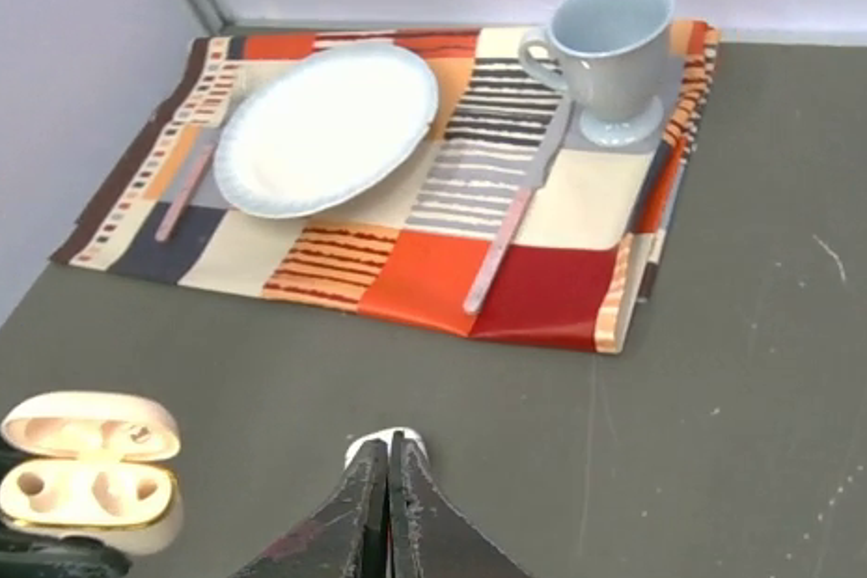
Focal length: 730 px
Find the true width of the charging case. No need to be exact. 48 millimetres
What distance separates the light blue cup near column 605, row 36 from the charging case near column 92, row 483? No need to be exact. 486 millimetres
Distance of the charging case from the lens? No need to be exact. 219 millimetres
